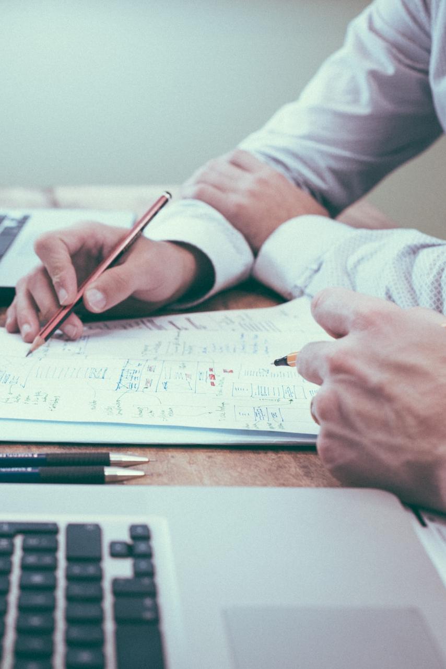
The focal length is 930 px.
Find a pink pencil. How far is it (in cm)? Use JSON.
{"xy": [100, 271], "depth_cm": 65.3}
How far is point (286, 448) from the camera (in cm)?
53.6
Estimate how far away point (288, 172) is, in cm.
87.9
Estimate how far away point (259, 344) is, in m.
0.630
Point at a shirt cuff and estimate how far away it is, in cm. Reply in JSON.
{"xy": [207, 241], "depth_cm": 74.2}
